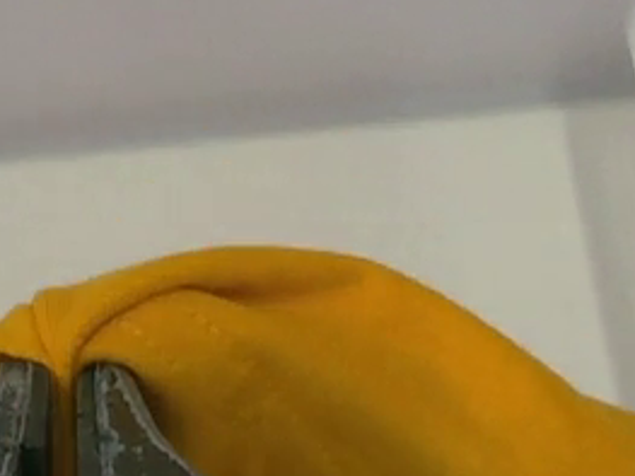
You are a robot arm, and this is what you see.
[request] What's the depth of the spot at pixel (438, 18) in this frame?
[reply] The depth is 25.5 inches.
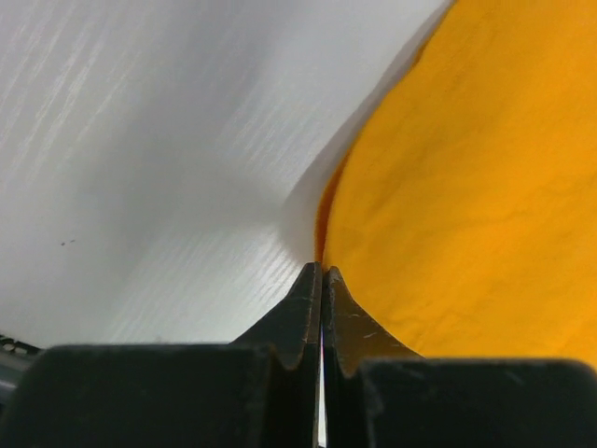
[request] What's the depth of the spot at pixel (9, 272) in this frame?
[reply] The depth is 6.0 inches.
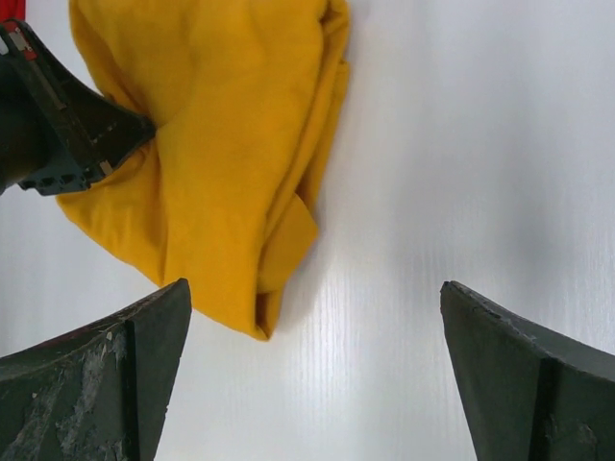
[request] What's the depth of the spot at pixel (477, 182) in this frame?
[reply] The depth is 8.6 inches.
